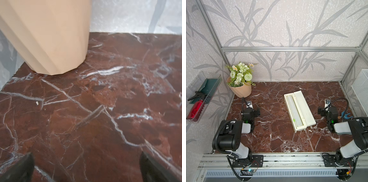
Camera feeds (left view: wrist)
The peach flower pot at [49, 33], left or right of the fingertips, and how much?
A: right: 0.057 m
B: left: 0.057 m
=> B: left: 0.057 m
Estimate how much forward motion is left before the fingertips draw level with the peach flower pot at [49, 33].
A: 0.072 m
B: 0.131 m
=> B: 0.131 m
In its own camera frame, must the tool tip rise or drop to point straight at the peach flower pot at [49, 33]?
A: up
B: down
=> A: up
